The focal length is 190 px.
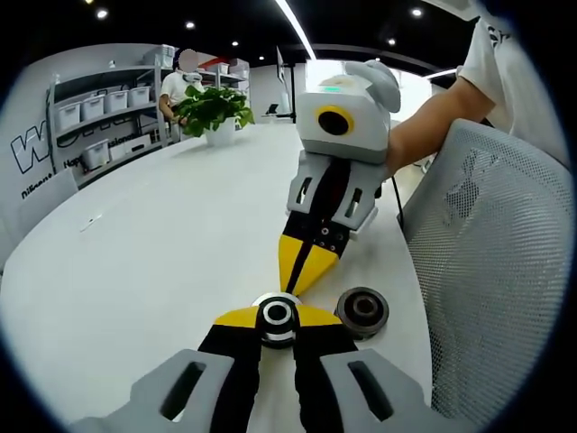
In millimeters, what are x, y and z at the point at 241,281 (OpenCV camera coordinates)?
(-43, 59, 171)

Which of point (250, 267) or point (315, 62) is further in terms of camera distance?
point (315, 62)

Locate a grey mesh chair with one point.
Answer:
(487, 244)

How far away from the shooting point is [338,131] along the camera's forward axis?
12.8 cm

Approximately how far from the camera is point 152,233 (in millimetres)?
237

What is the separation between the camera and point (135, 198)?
0.35 meters

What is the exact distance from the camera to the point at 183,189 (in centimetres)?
36.8

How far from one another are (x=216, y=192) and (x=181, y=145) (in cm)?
93.2

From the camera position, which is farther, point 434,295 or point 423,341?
point 434,295

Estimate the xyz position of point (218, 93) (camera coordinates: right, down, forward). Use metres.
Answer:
(-0.290, -0.540, 0.646)

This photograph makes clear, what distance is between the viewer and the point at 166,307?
13.9 cm

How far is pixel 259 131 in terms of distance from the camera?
120.2 centimetres

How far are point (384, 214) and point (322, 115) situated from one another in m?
0.20

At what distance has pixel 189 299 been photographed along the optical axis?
5.93 inches

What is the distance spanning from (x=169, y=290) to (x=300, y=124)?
19.6cm

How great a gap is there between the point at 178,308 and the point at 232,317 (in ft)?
0.29

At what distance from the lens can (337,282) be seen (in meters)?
0.17

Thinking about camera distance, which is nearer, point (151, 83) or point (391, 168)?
point (391, 168)

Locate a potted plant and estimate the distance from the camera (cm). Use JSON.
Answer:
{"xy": [212, 108], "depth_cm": 65.3}
